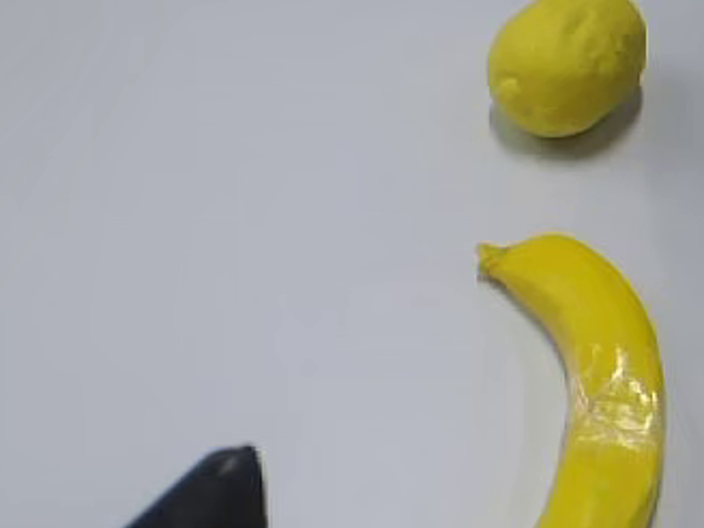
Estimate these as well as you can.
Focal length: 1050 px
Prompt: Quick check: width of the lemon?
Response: To grasp the lemon, the gripper must open about 0.07m.

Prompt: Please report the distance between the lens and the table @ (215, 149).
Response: Seen from the camera, the table lies at a depth of 0.47m.

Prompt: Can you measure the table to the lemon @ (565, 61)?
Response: The distance of the table from the lemon is about 0.16m.

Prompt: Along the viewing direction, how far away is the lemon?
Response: The estimated depth of the lemon from the camera is 0.44m.

